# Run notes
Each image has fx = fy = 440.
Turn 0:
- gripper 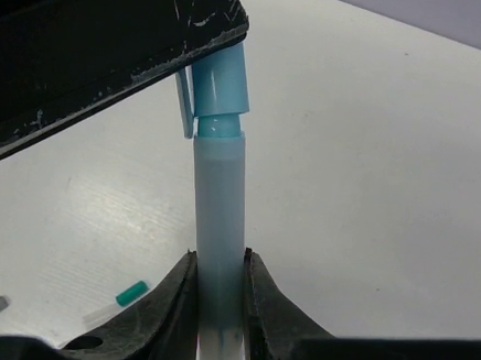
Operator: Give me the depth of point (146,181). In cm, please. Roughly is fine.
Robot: around 46 cm
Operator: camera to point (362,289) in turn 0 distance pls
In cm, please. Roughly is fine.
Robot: around 41 cm
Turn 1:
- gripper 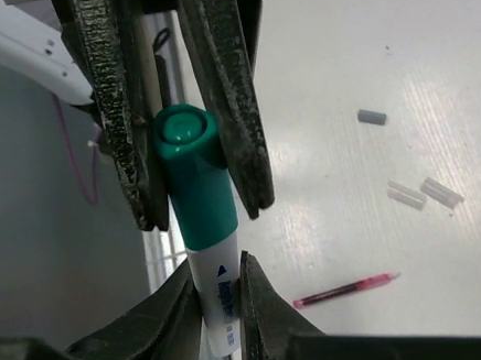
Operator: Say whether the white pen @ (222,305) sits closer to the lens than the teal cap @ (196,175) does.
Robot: nope
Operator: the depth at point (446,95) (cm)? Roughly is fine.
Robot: around 49 cm
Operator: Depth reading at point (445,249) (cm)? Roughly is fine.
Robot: around 45 cm
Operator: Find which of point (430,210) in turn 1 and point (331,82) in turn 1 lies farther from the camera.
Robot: point (331,82) in turn 1
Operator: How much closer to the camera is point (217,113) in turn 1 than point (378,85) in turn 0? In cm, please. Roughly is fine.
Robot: 40 cm
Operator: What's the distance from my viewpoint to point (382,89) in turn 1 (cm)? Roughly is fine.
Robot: around 52 cm
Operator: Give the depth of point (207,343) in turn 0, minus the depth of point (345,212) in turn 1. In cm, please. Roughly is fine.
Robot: -37 cm
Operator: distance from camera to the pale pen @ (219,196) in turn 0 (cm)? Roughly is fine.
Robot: around 12 cm
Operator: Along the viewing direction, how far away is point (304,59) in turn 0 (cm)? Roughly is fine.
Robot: around 49 cm
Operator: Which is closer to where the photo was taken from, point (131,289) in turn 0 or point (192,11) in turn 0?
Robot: point (192,11) in turn 0
